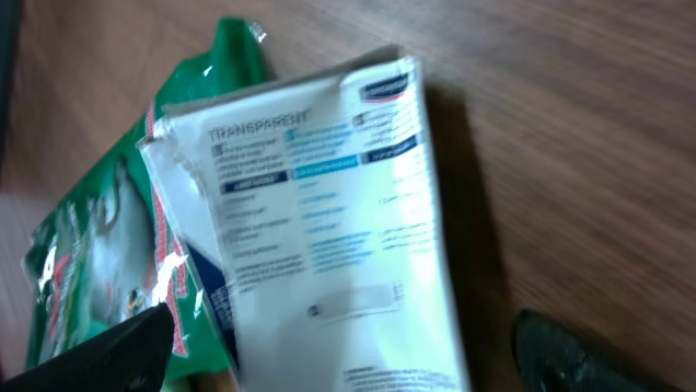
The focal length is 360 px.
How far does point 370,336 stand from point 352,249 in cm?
2.5

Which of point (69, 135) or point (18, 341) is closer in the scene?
point (69, 135)

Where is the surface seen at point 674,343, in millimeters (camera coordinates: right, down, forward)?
(76, 34, 83)

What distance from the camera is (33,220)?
317 millimetres

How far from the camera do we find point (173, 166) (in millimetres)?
98

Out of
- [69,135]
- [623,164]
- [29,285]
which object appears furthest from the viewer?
[29,285]

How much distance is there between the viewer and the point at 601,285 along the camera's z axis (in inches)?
3.57

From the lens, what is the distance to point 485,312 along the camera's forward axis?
10.6 centimetres

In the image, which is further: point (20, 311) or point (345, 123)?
point (20, 311)

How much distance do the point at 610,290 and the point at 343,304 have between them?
69 millimetres

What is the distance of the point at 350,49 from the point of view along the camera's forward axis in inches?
5.13

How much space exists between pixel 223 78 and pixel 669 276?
152 mm

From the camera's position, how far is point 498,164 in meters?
0.103

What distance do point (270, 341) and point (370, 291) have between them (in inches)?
1.26

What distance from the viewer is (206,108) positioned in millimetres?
93

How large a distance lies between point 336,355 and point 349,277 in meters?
0.023

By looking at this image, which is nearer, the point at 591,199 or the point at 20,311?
the point at 591,199

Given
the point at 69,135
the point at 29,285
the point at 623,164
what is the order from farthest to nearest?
the point at 29,285
the point at 69,135
the point at 623,164

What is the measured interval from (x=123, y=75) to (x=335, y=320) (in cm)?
21.9

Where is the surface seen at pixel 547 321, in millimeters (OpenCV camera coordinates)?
(47, 29, 83)

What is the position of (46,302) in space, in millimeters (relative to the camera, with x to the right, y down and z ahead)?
(-210, 74, 242)

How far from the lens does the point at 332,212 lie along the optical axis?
0.097 metres

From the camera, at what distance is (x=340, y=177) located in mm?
96
